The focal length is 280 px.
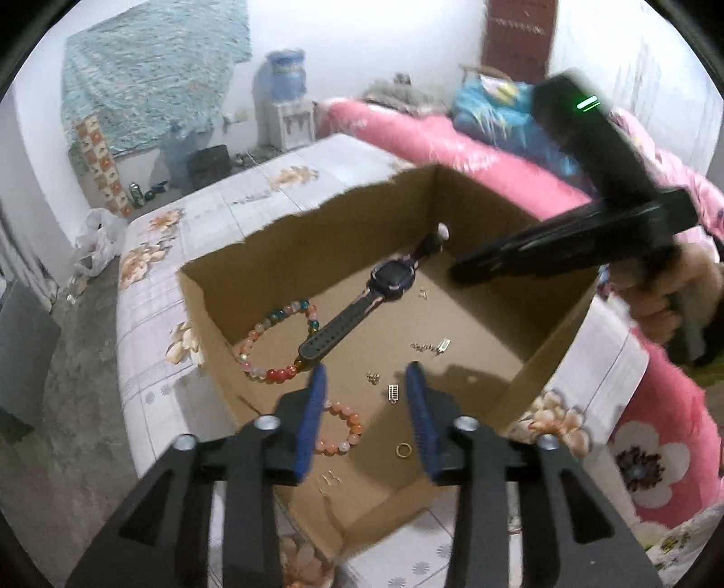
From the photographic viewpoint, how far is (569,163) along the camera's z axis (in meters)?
0.46

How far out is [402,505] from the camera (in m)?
0.13

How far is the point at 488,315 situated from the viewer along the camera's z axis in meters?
0.29

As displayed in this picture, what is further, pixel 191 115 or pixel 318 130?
pixel 191 115

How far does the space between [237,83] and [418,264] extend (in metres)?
1.93

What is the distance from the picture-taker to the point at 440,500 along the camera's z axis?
183mm

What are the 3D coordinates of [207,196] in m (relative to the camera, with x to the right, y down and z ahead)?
(-0.317, -0.224, 0.476)

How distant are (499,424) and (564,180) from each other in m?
0.64

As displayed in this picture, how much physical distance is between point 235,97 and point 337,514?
2125mm

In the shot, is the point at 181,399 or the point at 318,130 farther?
the point at 318,130

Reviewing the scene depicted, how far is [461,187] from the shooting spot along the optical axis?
0.28 meters

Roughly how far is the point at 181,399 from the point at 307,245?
20.4cm

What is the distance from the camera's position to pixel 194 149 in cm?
137.0

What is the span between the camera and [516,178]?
17.57 inches

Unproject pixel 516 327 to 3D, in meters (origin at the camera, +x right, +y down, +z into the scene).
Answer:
(0.177, 0.025, 0.283)

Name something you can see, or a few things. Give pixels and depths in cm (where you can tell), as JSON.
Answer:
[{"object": "gold ring", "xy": [403, 450]}, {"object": "floral cloth", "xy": [290, 181], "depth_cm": 48.7}, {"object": "water dispenser", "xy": [288, 104]}, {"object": "multicoloured bead bracelet", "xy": [272, 344]}, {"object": "dark watch", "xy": [362, 303], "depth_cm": 29.2}, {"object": "open cardboard box", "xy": [254, 294], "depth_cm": 24.8}]

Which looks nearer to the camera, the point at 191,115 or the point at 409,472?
the point at 409,472

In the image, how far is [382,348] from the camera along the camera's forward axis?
269mm
